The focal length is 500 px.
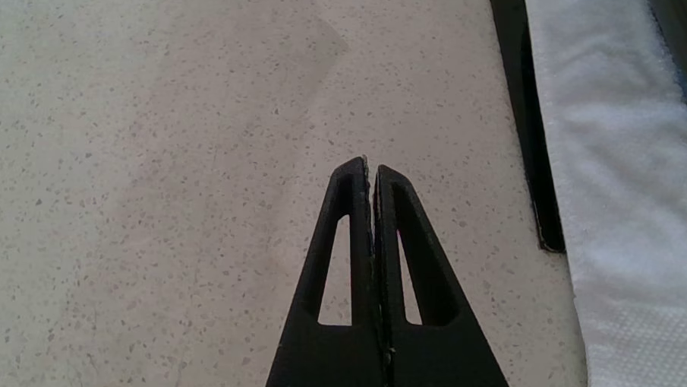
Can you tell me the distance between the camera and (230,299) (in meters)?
0.29

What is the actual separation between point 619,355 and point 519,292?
6.0 cm

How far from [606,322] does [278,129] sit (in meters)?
0.23

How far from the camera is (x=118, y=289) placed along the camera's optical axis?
11.38 inches

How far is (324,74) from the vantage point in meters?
0.36

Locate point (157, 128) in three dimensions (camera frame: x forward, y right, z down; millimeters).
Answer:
(335, -129, -45)

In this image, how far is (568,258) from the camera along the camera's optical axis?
301 millimetres

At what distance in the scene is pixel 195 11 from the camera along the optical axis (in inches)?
15.09

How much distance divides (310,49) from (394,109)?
81mm

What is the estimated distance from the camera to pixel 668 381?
270 millimetres

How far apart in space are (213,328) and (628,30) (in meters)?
0.35

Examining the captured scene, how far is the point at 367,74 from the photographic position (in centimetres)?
35.6

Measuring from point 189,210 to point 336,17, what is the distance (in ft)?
0.61

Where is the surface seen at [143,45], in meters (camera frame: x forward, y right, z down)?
(0.367, -0.153, -0.112)

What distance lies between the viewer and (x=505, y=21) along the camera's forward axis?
0.38m

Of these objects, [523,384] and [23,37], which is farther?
[23,37]

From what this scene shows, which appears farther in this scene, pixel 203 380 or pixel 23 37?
pixel 23 37

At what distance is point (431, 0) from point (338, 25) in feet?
0.25

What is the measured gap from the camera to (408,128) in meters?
0.34

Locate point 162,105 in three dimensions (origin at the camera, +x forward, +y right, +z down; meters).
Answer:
(0.343, -0.128, -0.062)
